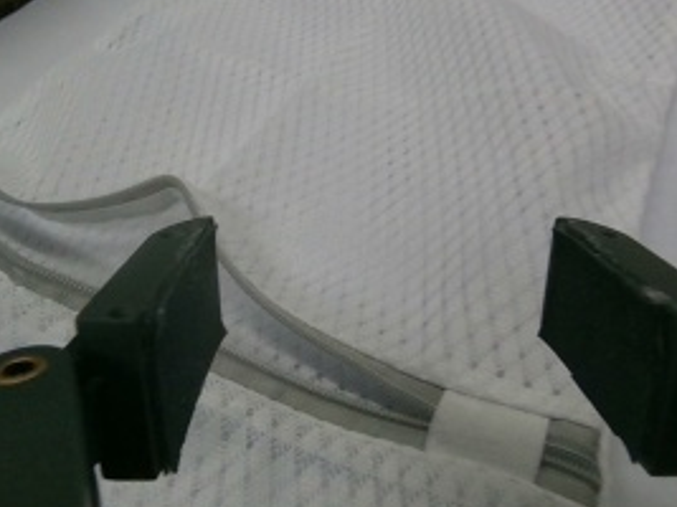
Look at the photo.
Q1. What's the depth to the spot at [444, 490]? No need to be exact. Say it as you would aloud.
A1. Twelve centimetres

Q2. Depth-wise, the spot at [599, 429] or the spot at [515, 297]: which comes first?
A2. The spot at [599, 429]

Q3. I'm trying to figure out how much farther back the spot at [399, 214] is than the spot at [270, 449]. Any idea? No need to be exact. Say it as you would aloud.
A3. Four centimetres

Q4. What's the camera depth reading for the spot at [655, 206]? No need to be exact. Say it as you would aloud.
A4. Seventeen centimetres

Q5. Tell me how far into the scene the spot at [538, 485] sits, measured from the camera. No need to be exact. Say it as you would aloud.
A5. Ten centimetres

